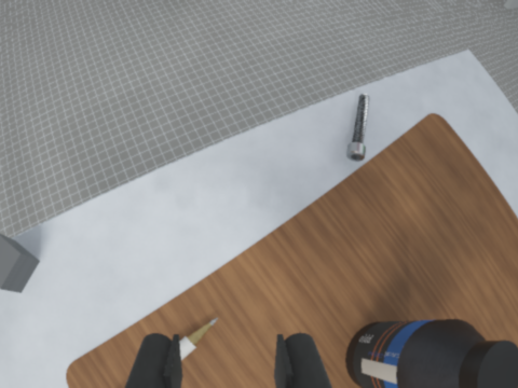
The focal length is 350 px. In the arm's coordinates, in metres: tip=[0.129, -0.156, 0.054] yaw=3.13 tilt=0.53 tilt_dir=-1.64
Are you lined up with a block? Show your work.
Block: pixel (7, 263)
Where the gripper would land: (222, 338)
Gap right in the image ≈ -0.150 m
Gap up in the image ≈ 0.041 m
Image right, in the arm's axes = (cos(yaw), sin(yaw)) = (cos(3.13), sin(3.13)) = (-1.000, 0.012)
Image up, in the arm's axes = (-sin(yaw), cos(yaw)) = (-0.012, -1.000)
Move = gap right · image right + gap up · image up = -0.150 · (-1.000, 0.012) + 0.041 · (-0.012, -1.000) = (0.150, -0.043) m
Target = tip + move = (0.129, -0.156) + (0.150, -0.043) = (0.279, -0.199) m
Distance to move = √(0.150² + (-0.043)²) = 0.156 m
Lined up (within 0.02 m)? 0.156 ≥ 0.02, so no
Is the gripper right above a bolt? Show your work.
Bolt: pixel (356, 146)
Where the gripper would land: (222, 338)
Gap right in the image ≈ 0.104 m
Gap up in the image ≈ 0.141 m
Image right, in the arm's axes = (cos(yaw), sin(yaw)) = (cos(3.13), sin(3.13)) = (-1.000, 0.012)
Image up, in the arm's axes = (-sin(yaw), cos(yaw)) = (-0.012, -1.000)
Move = gap right · image right + gap up · image up = 0.104 · (-1.000, 0.012) + 0.141 · (-0.012, -1.000) = (-0.106, -0.140) m
Target = tip + move = (0.129, -0.156) + (-0.106, -0.140) = (0.023, -0.296) m
Distance to move = √((-0.106)² + (-0.140)²) = 0.176 m
Lined up (within 0.02 m)? 0.176 ≥ 0.02, so no
